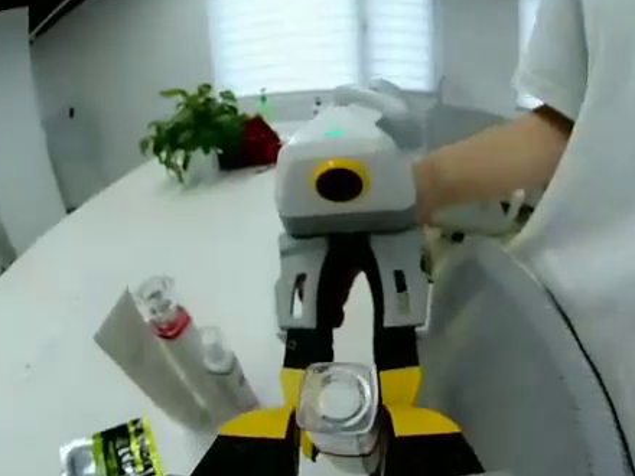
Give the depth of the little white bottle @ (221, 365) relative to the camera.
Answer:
265 millimetres
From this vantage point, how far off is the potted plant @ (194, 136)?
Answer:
879 millimetres
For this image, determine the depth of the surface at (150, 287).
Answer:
259 millimetres
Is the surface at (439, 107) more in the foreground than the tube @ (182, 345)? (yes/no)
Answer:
No
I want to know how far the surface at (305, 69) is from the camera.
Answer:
2132 millimetres
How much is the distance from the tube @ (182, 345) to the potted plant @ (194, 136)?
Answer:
788 millimetres
